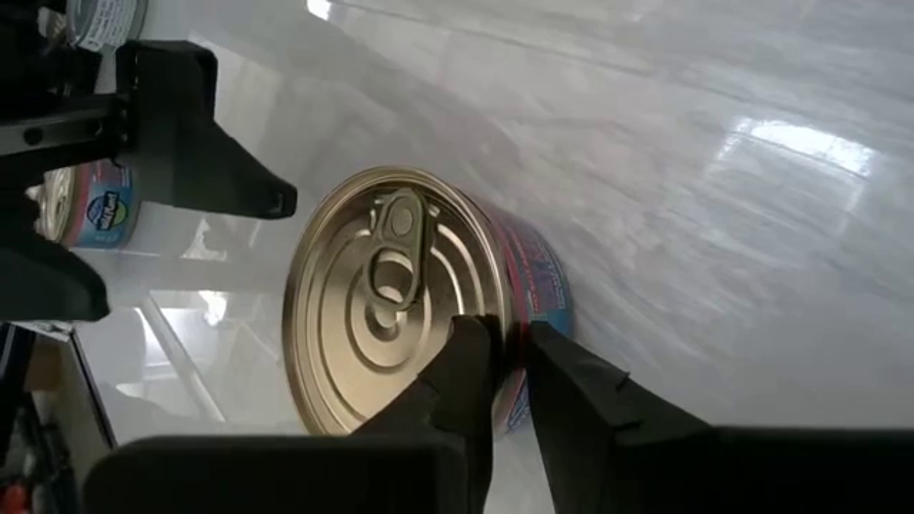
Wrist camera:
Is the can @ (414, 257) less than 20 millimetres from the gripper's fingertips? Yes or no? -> no
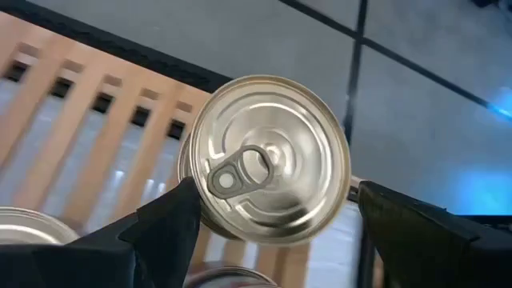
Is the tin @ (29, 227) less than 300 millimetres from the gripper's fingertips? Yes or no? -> yes
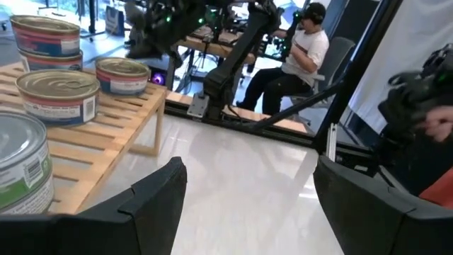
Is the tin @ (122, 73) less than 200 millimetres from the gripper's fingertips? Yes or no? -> no
